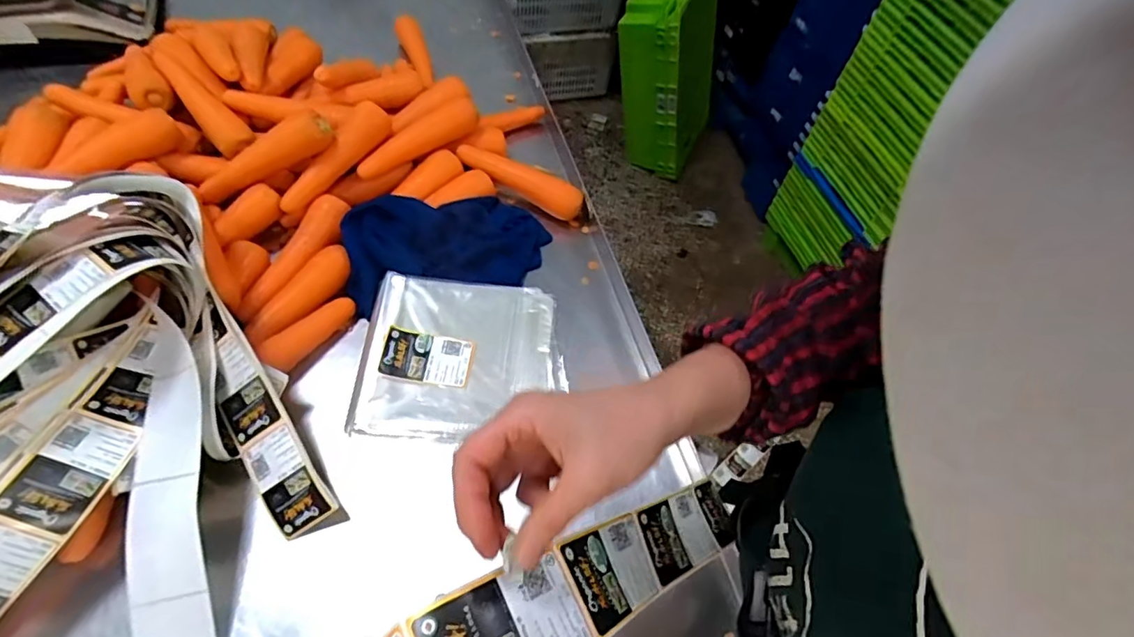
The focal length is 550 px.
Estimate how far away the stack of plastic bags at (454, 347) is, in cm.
65.1
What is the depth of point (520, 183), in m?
0.804
